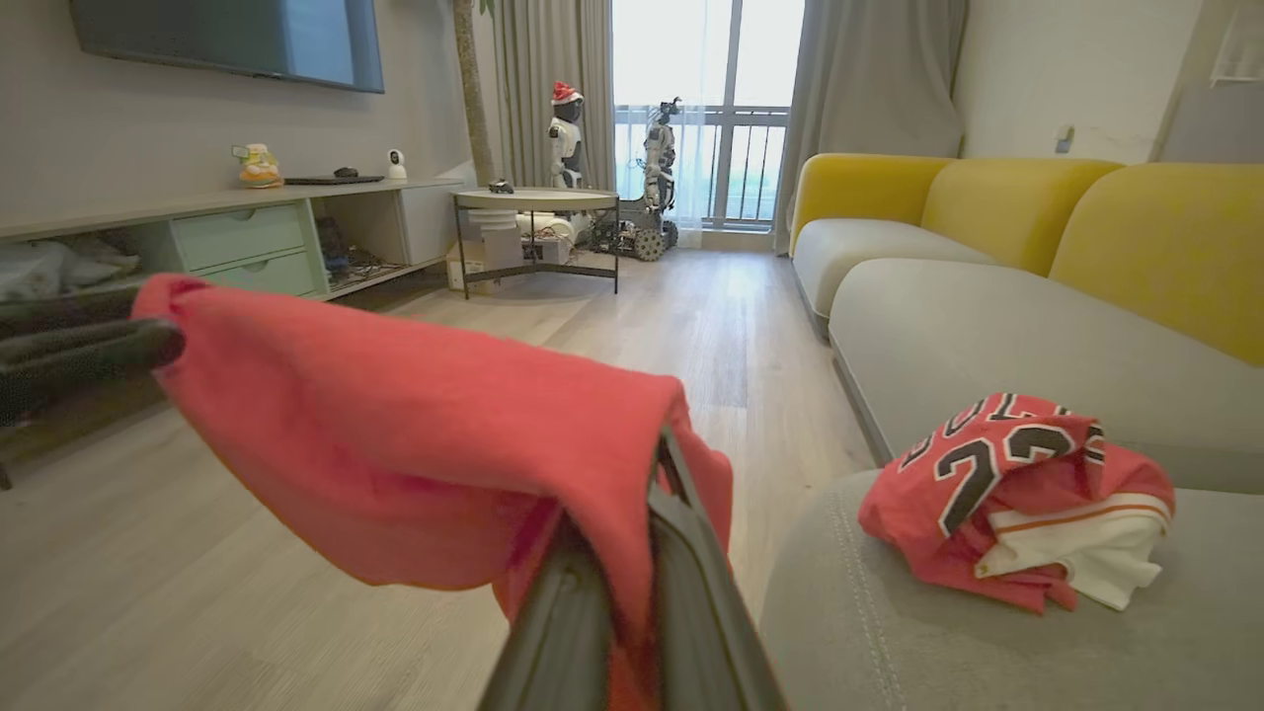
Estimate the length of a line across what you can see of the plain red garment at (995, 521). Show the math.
Actual size ≈ 14.0 cm
Edge pixels: (933, 582), (1096, 424)
Size in pixels = √((1096 - 933)² + (582 - 424)²) = 227 px
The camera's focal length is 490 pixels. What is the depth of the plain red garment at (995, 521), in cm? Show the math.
Depth = focal length × actual size / size in pixels = 490 × 14.0 / 227 = 30.2 cm
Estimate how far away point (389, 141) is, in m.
2.467
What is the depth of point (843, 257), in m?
1.703
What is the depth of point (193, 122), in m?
1.571
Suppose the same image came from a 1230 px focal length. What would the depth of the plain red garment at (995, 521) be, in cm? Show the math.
Depth = focal length × actual size / size in pixels = 1230 × 14.0 / 227 = 75.9 cm
